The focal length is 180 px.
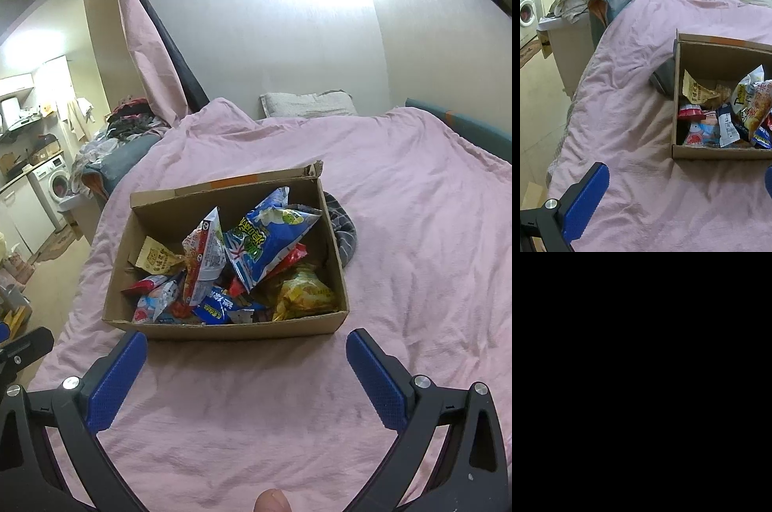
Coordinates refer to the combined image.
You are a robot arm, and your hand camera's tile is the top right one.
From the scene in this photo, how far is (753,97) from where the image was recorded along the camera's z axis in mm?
231

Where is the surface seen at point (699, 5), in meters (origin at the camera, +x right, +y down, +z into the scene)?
(0.262, -0.658, 0.819)

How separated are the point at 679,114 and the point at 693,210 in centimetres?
14.6

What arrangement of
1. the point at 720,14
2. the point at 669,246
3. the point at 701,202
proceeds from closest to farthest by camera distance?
the point at 669,246
the point at 701,202
the point at 720,14

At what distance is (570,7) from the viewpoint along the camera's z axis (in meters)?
0.649

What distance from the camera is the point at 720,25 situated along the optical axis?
70.7 cm

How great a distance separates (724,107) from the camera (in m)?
0.279

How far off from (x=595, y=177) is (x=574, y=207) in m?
0.026

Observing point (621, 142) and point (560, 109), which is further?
point (560, 109)

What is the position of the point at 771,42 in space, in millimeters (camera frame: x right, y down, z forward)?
(500, -346, 567)

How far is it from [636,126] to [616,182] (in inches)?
4.68

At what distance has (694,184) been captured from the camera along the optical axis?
0.882ft

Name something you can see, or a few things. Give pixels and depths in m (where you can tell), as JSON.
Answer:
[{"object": "washing machine", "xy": [523, 10]}, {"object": "pink bedcover", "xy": [685, 219], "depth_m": 0.234}, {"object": "small yellow packet", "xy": [697, 92], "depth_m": 0.319}, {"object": "open cardboard box", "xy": [748, 152], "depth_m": 0.225}]

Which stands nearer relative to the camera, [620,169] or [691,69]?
[620,169]

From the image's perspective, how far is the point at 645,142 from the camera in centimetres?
33.0

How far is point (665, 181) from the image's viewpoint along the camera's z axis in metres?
0.276

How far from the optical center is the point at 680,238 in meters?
0.216

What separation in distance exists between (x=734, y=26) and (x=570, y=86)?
0.945 meters
